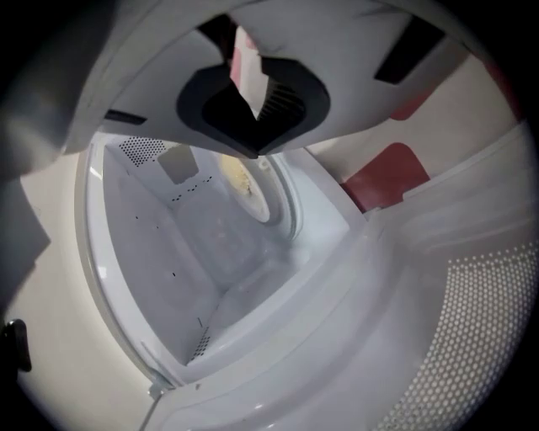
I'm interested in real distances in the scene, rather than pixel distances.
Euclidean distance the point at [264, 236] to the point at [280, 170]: 21.5 cm
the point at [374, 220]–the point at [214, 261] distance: 32.9 cm
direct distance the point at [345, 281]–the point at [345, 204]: 7.7 cm
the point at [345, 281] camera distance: 6.2 cm
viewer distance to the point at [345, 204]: 11.0 cm
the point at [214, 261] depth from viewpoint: 30.8 cm
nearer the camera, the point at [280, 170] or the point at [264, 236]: The point at [280, 170]
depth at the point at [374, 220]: 8.8 cm
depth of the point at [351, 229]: 10.2 cm
